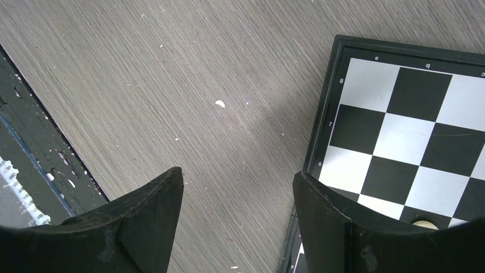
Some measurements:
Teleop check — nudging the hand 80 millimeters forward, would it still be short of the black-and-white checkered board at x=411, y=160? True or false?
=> false
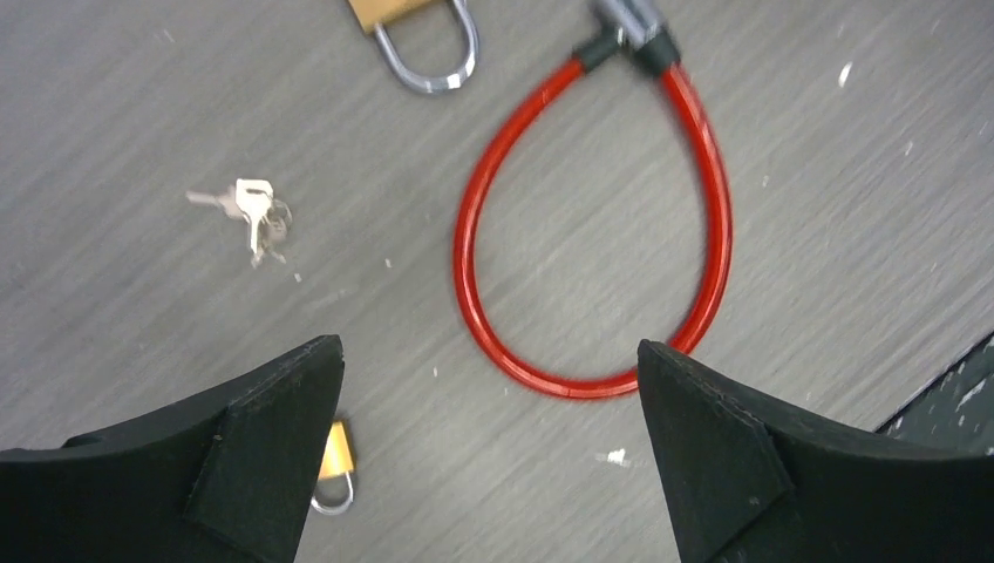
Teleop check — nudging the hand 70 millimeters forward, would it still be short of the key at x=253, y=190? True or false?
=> true
